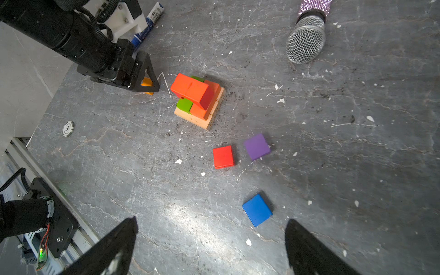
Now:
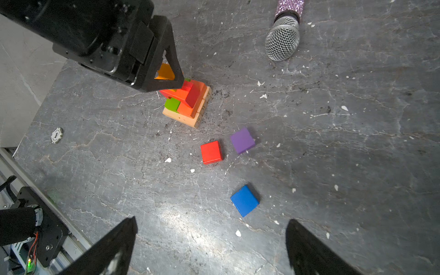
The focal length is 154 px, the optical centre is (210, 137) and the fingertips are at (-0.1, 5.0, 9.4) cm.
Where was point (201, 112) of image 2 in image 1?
[214, 114]
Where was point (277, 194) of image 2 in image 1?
[291, 205]
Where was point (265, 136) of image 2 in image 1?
[281, 143]
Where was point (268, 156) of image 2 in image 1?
[283, 164]
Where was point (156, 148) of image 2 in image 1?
[166, 148]
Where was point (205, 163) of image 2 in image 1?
[216, 168]
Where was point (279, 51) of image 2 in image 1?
[302, 53]
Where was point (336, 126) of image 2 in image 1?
[360, 137]
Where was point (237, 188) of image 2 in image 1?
[249, 195]
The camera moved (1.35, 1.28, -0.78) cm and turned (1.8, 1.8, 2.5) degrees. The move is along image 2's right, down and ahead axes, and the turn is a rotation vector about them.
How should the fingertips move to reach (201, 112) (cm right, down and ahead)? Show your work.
Match in image 1: (214, 114)
Lens distortion: small
With the camera's turn undone = (214, 114) rotated by (-1.8, -1.8, -2.5) degrees = (208, 119)
Disparity in x = 208 - 201 = 7 px, too small to triangulate
Estimated depth: about 27.7 cm
Right of the camera: about -1.7 cm
Down from the camera: about -4.2 cm
From the fingertips = (right, down, depth) - fingertips = (-1.7, -4.2, 27.7) - (-0.1, 5.0, 9.4) = (-1.6, -9.2, 18.3) cm
Between the fingers? no
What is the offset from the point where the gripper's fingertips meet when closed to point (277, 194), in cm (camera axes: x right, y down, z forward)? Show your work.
Match in image 1: (291, 205)
Lens distortion: small
With the camera's turn undone = (291, 205) rotated by (-1.8, -1.8, -2.5) degrees = (289, 206)
Disparity in x = 289 - 277 = 12 px
Pixels from centre = 289 - 210 = 79 px
Depth = (focal length * move right - pixels from centre * move ahead) / disparity = (154 * 1.35 - 79 * (-0.78)) / 12 = (207.9 - (-61.62)) / 12 = 269.52 / 12 = 22.5 cm
Right of the camera: about 9.8 cm
Down from the camera: about 7.8 cm
From the fingertips = (right, down, depth) - fingertips = (9.8, 7.8, 22.5) - (-0.1, 5.0, 9.4) = (9.9, 2.8, 13.1) cm
Between the fingers? no
